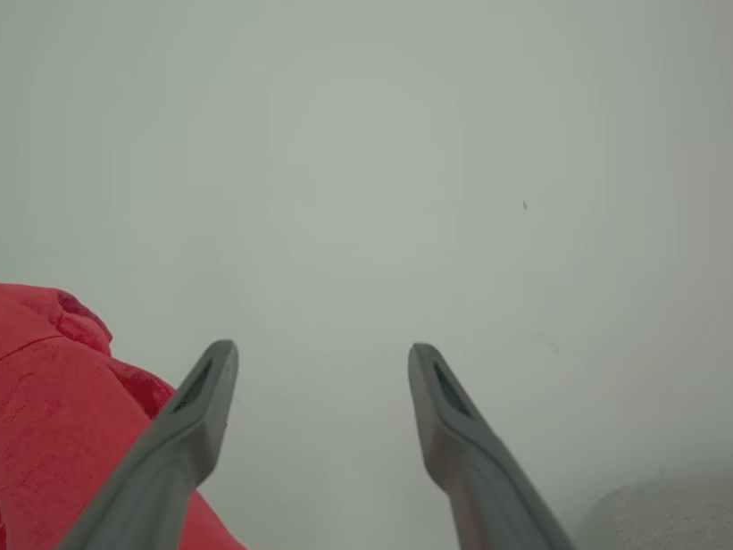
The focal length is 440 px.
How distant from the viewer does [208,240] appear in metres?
0.590

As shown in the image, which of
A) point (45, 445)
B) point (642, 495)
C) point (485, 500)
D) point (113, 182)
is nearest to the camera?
point (485, 500)

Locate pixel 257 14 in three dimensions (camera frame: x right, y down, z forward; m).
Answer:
(-0.129, -0.302, 0.526)

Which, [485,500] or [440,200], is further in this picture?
[440,200]

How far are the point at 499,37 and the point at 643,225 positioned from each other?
24.9 cm

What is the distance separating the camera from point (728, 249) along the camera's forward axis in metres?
0.481

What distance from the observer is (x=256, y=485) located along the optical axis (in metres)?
0.654

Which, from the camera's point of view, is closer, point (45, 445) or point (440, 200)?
point (45, 445)

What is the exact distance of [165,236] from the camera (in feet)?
1.973

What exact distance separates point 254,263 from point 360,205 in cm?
16.5

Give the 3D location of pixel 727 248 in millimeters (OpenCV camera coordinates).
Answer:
(376, -27, 481)

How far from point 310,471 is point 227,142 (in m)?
0.485

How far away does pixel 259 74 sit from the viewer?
21.20 inches

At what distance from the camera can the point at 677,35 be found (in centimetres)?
45.6

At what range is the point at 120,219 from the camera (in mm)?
610

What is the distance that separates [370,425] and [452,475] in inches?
21.70

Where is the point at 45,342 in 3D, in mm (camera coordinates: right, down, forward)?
(-134, 27, 166)

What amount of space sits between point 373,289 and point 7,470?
1.468 feet

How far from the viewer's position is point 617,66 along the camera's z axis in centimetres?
47.1

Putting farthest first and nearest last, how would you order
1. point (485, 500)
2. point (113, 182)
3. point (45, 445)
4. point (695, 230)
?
point (113, 182)
point (695, 230)
point (45, 445)
point (485, 500)

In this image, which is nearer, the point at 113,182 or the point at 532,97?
the point at 532,97

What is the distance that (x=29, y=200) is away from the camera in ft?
2.080

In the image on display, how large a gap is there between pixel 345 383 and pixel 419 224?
235 millimetres
